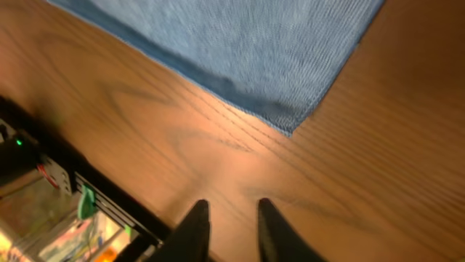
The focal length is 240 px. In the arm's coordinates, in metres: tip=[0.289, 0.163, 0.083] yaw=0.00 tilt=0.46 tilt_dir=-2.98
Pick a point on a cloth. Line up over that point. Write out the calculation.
Cloth: at (262, 50)
Spot straight below the gripper: (289, 121)
Error right in the image ≈ -0.024 m
Error up in the image ≈ 0.047 m
Image right, in the arm's axes = (cos(yaw), sin(yaw)) = (cos(0.00), sin(0.00)) = (1.000, 0.000)
Image up, in the arm's axes = (-sin(yaw), cos(yaw)) = (0.000, 1.000)
Move = error right × image right + error up × image up = -0.024 × (1.000, 0.000) + 0.047 × (0.000, 1.000) = (-0.024, 0.047) m
Target = tip + move = (0.289, 0.163) + (-0.024, 0.047) = (0.265, 0.210) m
Distance to move = √((-0.024)² + 0.047²) = 0.053 m
Lined up already (within 0.02 m)? 0.053 ≥ 0.02, so no
